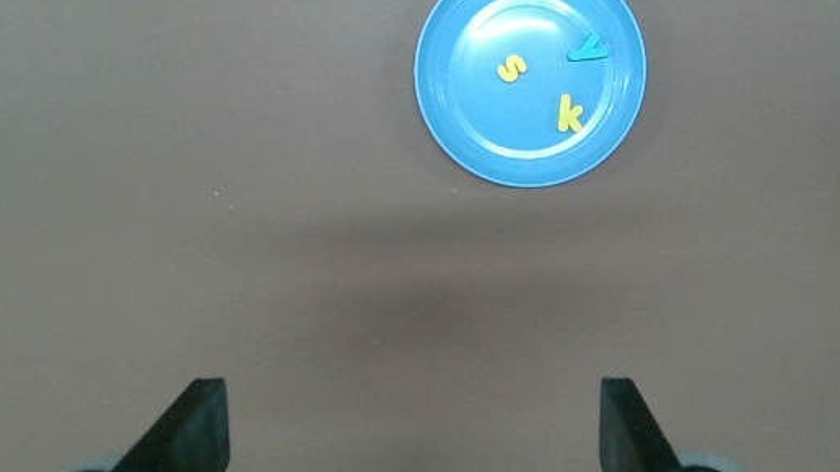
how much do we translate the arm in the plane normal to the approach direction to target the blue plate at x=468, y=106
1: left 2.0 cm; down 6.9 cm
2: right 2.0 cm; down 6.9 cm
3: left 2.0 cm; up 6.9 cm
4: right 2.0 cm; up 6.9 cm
4

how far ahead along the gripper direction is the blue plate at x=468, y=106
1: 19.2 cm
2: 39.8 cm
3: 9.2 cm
2

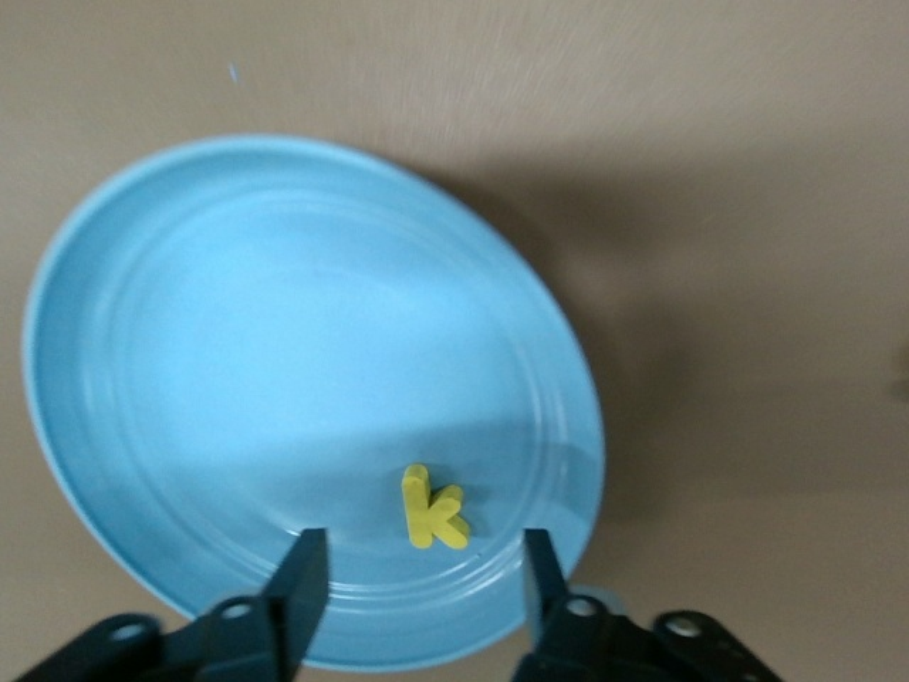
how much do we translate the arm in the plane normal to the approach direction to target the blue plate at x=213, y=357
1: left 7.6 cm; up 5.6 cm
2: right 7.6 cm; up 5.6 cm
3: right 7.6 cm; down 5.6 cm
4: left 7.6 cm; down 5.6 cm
1

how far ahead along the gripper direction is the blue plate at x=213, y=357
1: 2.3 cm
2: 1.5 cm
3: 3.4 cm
3

